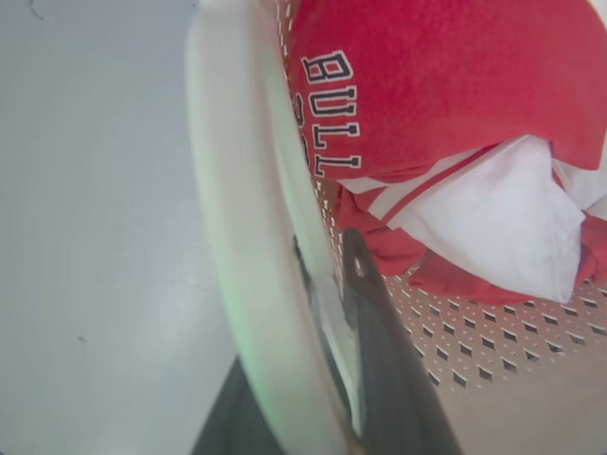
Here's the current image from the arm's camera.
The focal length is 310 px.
| distance camera to the point at 79,182 (centimetres) | 38 |
| lens-to-point at 32,110 distance (centimetres) | 35 |
| Euclidean the point at 98,311–the point at 182,180 (centimetres) | 19 |
| sensor-to-point at 72,285 distance (centimetres) | 41 |
| the point at 106,106 observed depth (centimetres) | 35 |
| the point at 98,311 distance from lens (centimetres) | 40 |
| distance between the point at 79,182 and the point at 72,285 (centimetres) | 13 |
